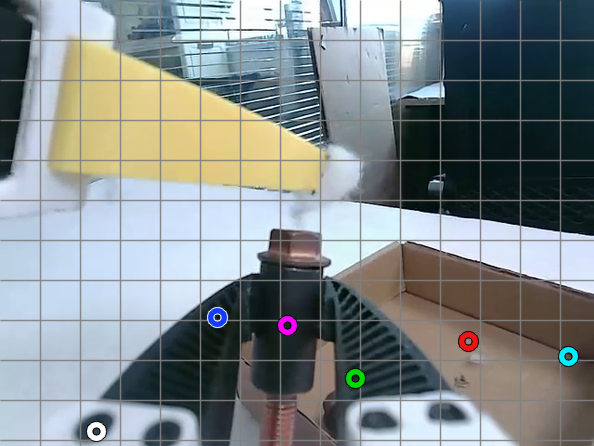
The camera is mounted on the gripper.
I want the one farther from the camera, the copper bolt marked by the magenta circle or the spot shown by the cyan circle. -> the spot shown by the cyan circle
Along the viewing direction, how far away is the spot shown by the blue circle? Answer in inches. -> 4.3 inches
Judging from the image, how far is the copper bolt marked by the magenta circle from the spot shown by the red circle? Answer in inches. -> 7.7 inches
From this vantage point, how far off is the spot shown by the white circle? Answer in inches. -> 2.8 inches
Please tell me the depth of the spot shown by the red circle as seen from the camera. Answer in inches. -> 10.9 inches
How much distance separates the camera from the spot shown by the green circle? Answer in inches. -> 3.4 inches
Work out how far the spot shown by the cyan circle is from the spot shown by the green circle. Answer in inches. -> 9.0 inches
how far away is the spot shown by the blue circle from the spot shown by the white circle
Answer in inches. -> 1.6 inches
